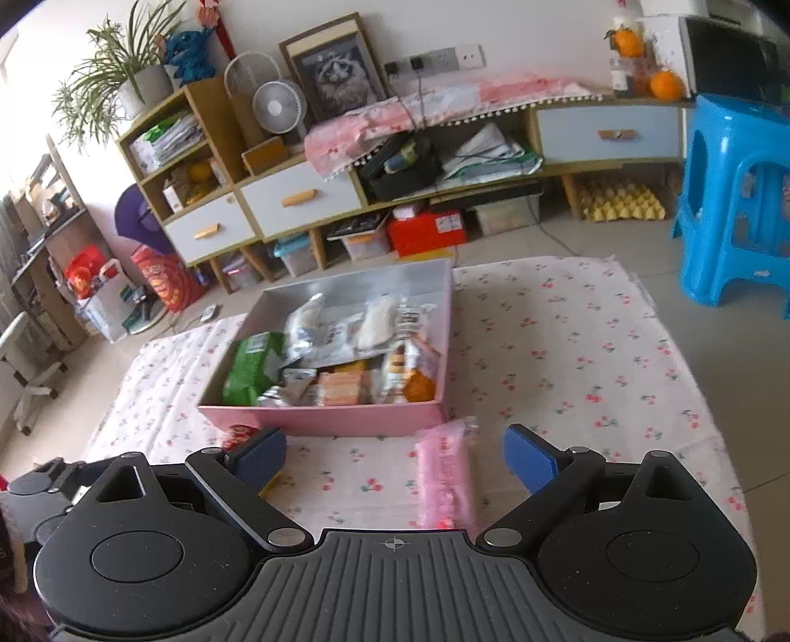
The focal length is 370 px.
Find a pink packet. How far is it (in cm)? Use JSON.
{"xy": [444, 474], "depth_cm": 23.9}
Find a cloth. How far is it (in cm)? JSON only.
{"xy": [567, 345], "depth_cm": 31.6}
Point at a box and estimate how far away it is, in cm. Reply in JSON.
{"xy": [325, 420], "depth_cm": 30.1}
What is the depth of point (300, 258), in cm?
124.2
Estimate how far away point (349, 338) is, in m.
0.374
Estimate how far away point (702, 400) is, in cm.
21.8
